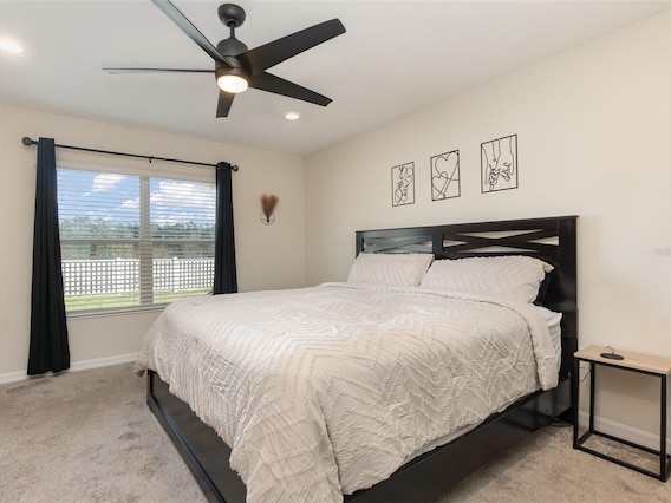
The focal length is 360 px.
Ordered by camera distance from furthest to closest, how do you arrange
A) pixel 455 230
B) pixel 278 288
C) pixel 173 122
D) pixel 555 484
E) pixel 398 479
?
pixel 278 288
pixel 173 122
pixel 455 230
pixel 555 484
pixel 398 479

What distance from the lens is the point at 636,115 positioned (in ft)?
6.86

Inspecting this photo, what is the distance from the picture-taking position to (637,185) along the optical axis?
208 cm

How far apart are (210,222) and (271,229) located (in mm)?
754

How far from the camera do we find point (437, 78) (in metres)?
2.67

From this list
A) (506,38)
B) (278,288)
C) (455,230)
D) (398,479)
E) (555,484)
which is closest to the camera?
(398,479)

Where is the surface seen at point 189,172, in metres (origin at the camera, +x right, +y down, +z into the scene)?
(-1.61, -0.87, 3.85)

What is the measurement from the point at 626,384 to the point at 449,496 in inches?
53.0

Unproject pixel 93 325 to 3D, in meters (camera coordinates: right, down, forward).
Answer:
(-2.31, 0.71, 3.28)

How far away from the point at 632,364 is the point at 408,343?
130 cm

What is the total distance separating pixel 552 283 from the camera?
236cm

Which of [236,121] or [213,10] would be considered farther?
[236,121]

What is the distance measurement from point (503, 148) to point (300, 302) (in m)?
1.87

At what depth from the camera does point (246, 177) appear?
4242 mm

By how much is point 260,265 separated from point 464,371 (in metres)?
3.21

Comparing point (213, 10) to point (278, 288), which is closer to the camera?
point (213, 10)

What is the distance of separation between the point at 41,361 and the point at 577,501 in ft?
12.5

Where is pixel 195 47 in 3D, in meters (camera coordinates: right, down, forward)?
(-0.87, -1.26, 2.15)

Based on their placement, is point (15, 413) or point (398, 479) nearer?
point (398, 479)

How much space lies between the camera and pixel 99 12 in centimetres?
182

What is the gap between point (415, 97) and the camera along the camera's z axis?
2.99m

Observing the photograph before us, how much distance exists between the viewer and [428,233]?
10.1 ft

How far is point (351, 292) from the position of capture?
2.78 meters
